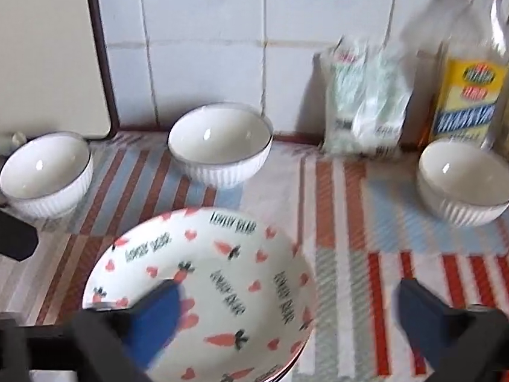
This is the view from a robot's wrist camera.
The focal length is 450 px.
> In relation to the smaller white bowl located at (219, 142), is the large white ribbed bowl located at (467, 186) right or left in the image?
right
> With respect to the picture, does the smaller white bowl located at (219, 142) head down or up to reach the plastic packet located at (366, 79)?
up
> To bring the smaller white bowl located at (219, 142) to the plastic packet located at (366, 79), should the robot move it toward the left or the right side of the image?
right
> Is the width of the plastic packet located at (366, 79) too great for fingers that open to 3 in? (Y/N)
Y.
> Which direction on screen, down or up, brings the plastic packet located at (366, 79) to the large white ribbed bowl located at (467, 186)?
down
